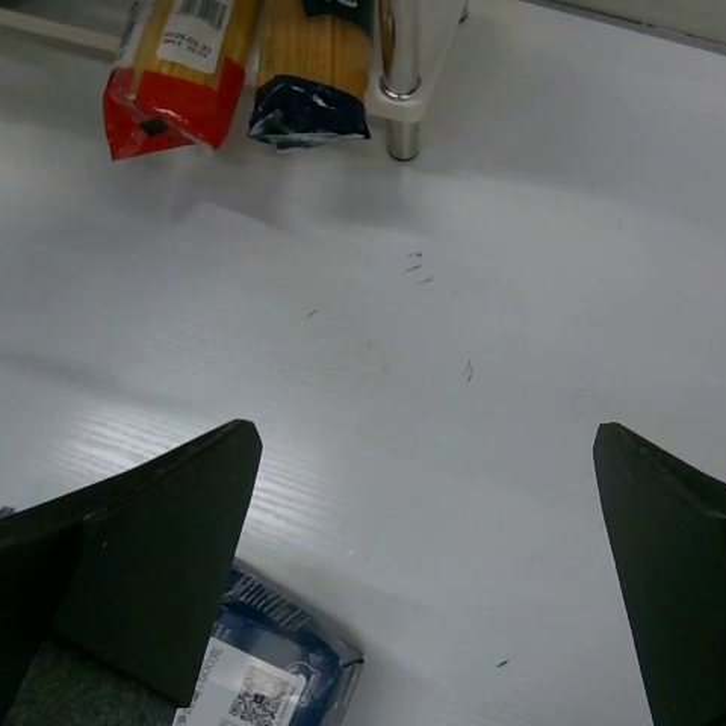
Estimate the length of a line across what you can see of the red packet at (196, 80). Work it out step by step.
Real size ≈ 8.0 cm
Edges: (109, 80), (245, 80)
Apparent size = 245 - 109 = 136 px
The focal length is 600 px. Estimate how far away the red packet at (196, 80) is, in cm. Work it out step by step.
Depth = focal length × real size / apparent size = 600 × 8.0 / 136 = 35.3 cm
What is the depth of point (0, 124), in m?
0.457
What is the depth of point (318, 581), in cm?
35.4
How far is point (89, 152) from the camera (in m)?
0.453
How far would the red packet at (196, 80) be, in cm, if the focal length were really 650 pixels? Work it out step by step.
Depth = focal length × real size / apparent size = 650 × 8.0 / 136 = 38.2 cm
